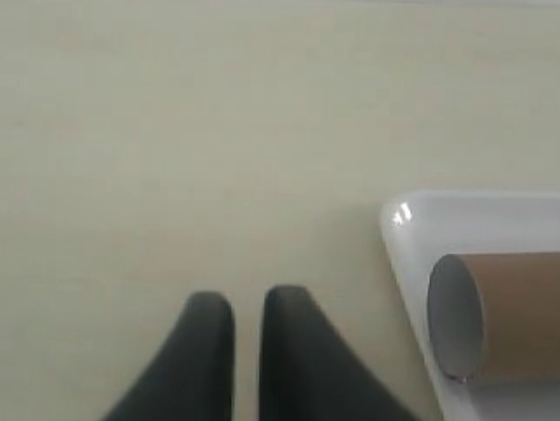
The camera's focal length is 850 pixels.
> So how far is the spot at pixel [294, 206] from the spot at pixel [6, 291] in cm? Answer in JSON.
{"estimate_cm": 15.3}
> What is the distance between the spot at pixel [87, 218] and the spot at pixel [420, 341], measured point to point in cm? Answer in JSON.
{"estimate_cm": 17.4}
> What is the distance between the camera and the spot at pixel [87, 218] in cm? Answer in JSON.
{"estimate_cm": 42.9}
> Say how far the spot at pixel [66, 173] is from the spot at pixel [466, 51]. Use cm. Answer in JSON.
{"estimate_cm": 31.7}
> At what distance from the camera does the spot at pixel [522, 345] appear in cm? Answer in JSON.
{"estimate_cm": 33.1}
> From the camera's viewpoint, is the spot at pixel [294, 206] closer in than the spot at pixel [420, 341]? Answer in JSON.
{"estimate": false}
> The spot at pixel [66, 173] or the spot at pixel [466, 51]: which one is farther away from the camera? Answer in JSON.
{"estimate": "spot at pixel [466, 51]"}
